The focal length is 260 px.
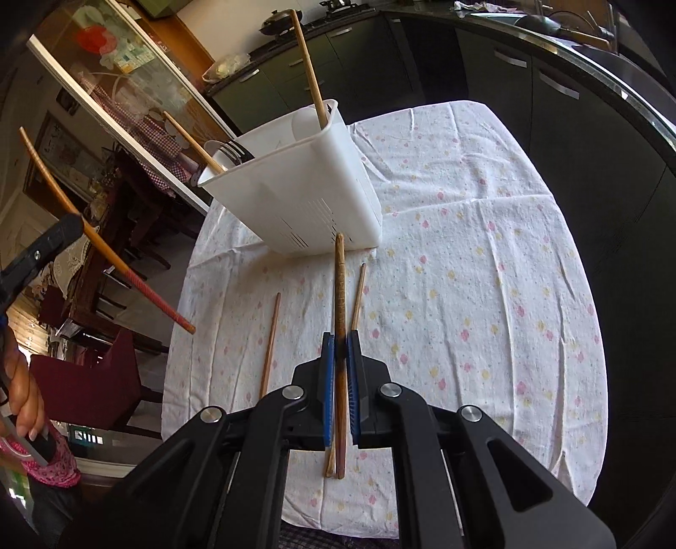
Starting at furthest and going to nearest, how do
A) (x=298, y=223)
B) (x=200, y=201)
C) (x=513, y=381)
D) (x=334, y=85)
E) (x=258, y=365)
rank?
(x=334, y=85) > (x=200, y=201) > (x=258, y=365) > (x=298, y=223) > (x=513, y=381)

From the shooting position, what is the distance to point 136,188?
50.21 inches

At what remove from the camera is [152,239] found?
7.617ft

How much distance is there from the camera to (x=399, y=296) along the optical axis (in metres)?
0.260

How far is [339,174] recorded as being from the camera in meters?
0.196

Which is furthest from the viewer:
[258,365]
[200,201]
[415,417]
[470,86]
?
[200,201]

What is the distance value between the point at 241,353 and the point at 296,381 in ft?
0.829

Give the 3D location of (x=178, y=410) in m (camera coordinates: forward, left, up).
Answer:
(0.314, 0.246, -0.205)

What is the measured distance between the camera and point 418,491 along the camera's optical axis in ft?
0.131

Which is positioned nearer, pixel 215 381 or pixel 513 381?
pixel 513 381

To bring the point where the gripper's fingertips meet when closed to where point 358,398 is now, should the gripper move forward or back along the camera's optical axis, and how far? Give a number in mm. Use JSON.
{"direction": "back", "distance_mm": 52}

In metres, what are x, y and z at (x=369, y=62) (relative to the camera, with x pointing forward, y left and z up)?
(1.290, -0.225, 1.456)

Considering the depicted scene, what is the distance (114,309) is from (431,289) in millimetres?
3487

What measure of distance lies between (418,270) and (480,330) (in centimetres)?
8.9

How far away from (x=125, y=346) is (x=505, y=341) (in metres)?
1.634

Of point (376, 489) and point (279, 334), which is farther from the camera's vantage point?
point (279, 334)

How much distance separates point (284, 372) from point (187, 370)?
18.7 cm

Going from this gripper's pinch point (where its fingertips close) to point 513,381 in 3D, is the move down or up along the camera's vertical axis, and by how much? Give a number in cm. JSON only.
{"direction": "down", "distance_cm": 5.4}

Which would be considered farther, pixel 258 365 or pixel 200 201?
pixel 200 201

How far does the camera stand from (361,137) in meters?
0.404

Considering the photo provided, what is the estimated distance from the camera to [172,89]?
3.327ft

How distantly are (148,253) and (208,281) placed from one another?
77.51 inches

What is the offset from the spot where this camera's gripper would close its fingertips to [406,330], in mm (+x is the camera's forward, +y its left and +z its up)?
(113, -67, -13)

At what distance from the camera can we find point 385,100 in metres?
1.582

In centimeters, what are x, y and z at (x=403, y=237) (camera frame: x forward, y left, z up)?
(28.1, -7.5, 4.6)

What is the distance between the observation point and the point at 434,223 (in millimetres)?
272

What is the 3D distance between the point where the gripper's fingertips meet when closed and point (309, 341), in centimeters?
15.7
